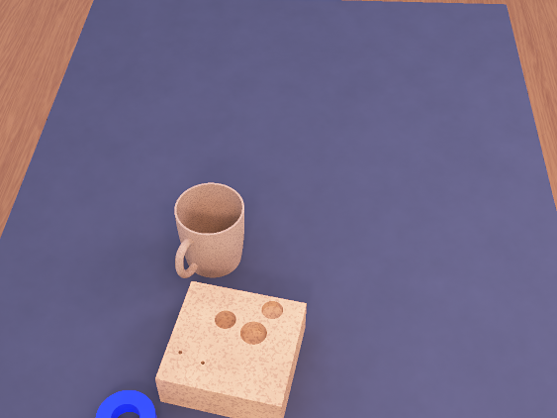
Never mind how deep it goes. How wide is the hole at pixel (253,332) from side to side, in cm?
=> 3.0
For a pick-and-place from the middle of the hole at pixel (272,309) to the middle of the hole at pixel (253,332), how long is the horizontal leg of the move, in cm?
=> 3.7
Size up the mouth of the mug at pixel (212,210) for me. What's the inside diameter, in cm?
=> 8.0
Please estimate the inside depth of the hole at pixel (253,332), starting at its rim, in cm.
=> 1.8
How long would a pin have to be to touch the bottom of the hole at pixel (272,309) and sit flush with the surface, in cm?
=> 1.0
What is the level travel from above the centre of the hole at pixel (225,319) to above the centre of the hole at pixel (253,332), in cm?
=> 3.7
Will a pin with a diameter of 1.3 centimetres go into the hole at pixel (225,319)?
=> yep
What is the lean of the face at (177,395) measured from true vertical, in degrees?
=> 0
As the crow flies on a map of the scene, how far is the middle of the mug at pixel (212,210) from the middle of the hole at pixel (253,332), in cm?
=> 16.0
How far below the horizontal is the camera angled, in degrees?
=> 48
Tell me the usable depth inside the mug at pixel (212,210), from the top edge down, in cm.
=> 9.0
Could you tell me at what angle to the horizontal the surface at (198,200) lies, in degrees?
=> 88
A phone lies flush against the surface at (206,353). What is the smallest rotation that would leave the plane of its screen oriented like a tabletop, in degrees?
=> 0
